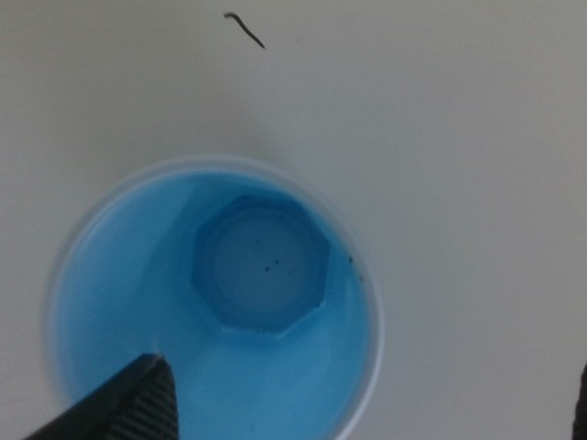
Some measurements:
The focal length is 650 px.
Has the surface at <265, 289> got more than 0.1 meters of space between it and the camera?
yes

